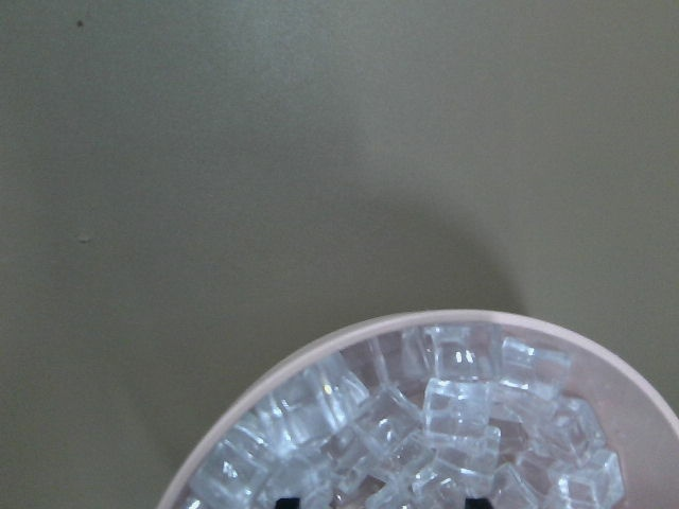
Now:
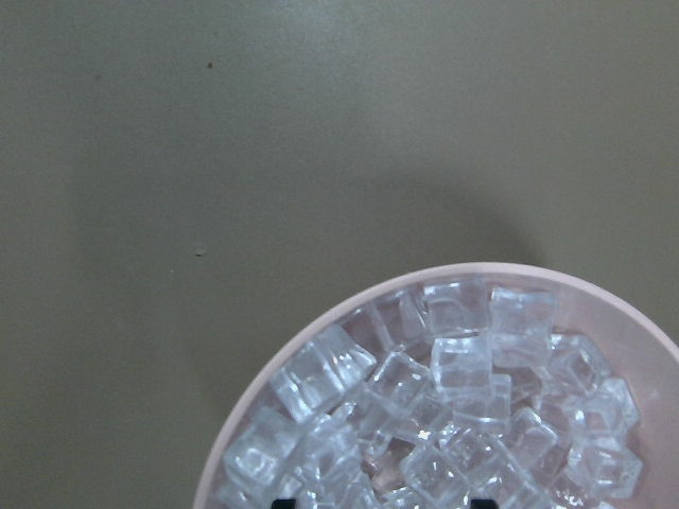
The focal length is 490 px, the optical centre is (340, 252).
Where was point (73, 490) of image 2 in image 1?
out of view
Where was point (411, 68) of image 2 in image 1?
[317, 20]
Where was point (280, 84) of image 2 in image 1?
[167, 43]
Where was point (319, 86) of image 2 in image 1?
[213, 44]
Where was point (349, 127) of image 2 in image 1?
[250, 90]
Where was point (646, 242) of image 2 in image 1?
[587, 204]
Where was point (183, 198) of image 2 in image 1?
[61, 179]
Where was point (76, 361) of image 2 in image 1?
out of view
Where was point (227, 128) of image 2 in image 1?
[108, 96]
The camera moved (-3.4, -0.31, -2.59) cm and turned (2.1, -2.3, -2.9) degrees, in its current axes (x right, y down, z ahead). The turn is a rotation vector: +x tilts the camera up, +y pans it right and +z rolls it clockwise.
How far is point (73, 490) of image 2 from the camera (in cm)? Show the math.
Match in image 1: out of view, so can't triangulate
Estimated depth ≈ 25.0 cm
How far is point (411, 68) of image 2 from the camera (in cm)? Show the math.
Match in image 1: (317, 20)
Lens distortion: small
Without the rotation = (317, 20) rotated by (-2.1, 2.3, 2.9) degrees = (348, 41)
Disparity in x = 348 − 411 = -63 px
Pixels from centre = 348 − 340 = 8 px
Depth = (focal length × move right − pixels from centre × move ahead) ÷ disparity = (490 × (-3.4) − 8 × (-2.59)) ÷ (-63) = (-1666 − (-20.72)) ÷ (-63) = -1645.28 ÷ (-63) = 26.1 cm
